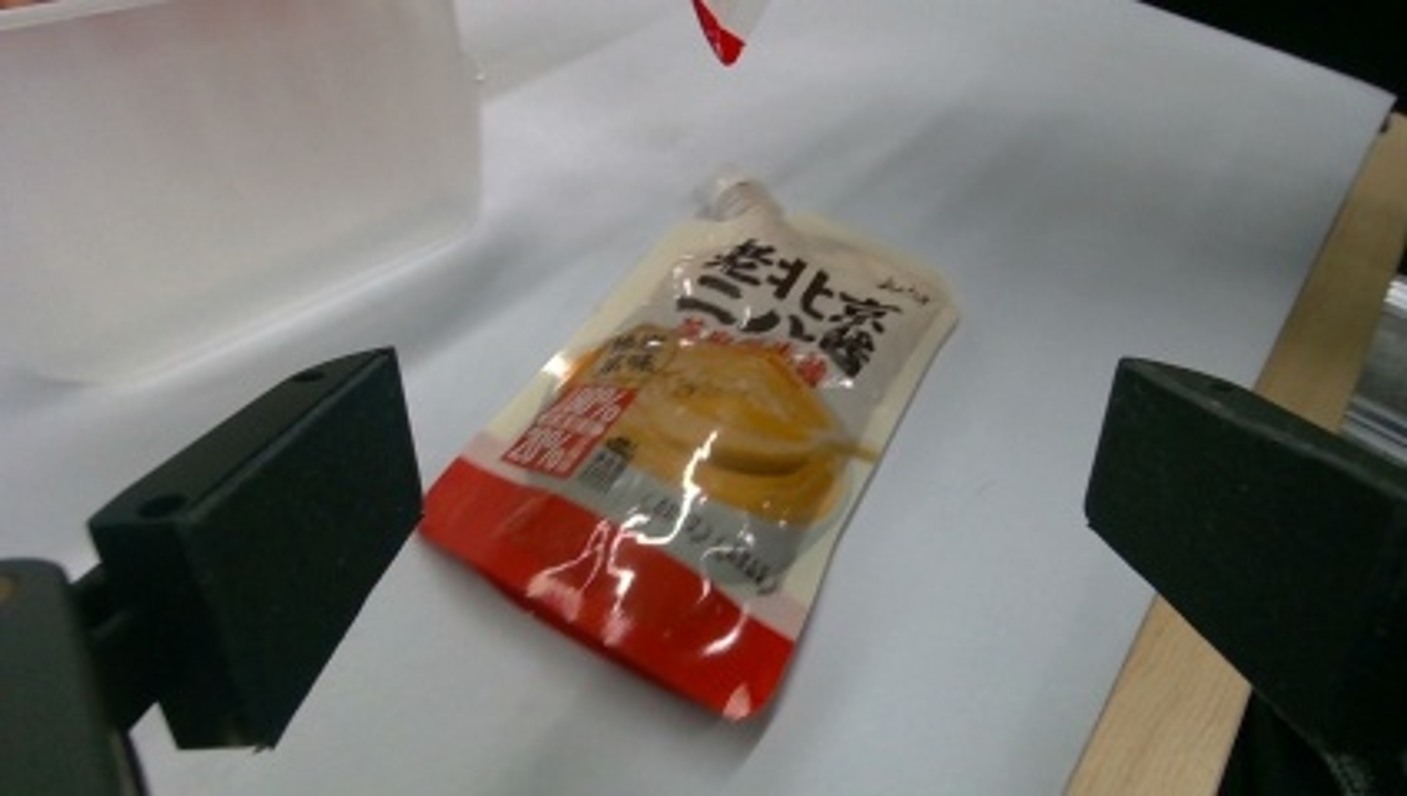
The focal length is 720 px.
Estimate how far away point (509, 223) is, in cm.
24.4
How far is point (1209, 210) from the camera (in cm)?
29.8
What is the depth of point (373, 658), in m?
0.150
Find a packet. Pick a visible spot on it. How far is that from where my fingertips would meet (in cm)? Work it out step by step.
Where the fingertips would meet: at (767, 411), depth ≈ 11.2 cm
Packet: at (648, 499), depth ≈ 15.7 cm
Forward = object depth - fingertip depth = 15.7 - 11.2 = 4.5 cm
Right of the fingertips ≈ -2.2 cm
Down from the fingertips ≈ 2.0 cm
Straight-line distance = √(forward² + right² + down²) = √(4.5² + (-2.2)² + 2.0²) = 5.4 cm
